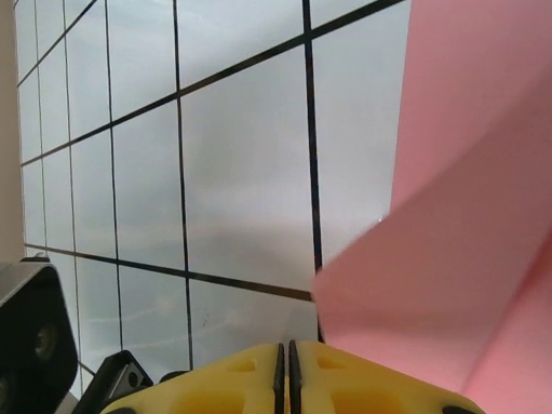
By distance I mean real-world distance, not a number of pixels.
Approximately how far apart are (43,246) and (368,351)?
1.428 feet

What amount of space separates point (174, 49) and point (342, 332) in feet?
0.584

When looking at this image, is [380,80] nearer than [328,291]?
Yes

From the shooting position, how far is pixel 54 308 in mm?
126

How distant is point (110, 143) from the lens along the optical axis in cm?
31.4

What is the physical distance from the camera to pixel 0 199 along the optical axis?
611 millimetres

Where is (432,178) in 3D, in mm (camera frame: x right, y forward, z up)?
(47, 127, 8)

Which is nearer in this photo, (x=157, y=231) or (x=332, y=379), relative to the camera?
(x=332, y=379)

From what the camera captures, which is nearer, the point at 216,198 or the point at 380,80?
the point at 380,80

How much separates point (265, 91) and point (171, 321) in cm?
15.0

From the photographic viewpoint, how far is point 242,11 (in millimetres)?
192

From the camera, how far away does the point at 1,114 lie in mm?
612

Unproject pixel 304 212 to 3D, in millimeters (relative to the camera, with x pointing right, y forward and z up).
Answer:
(11, 168, -2)

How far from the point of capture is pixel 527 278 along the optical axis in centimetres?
10.9

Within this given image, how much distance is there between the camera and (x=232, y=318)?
0.678ft

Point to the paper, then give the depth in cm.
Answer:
(516,214), 11.0 cm

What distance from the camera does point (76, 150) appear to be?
1.225ft

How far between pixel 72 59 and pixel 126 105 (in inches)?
5.10
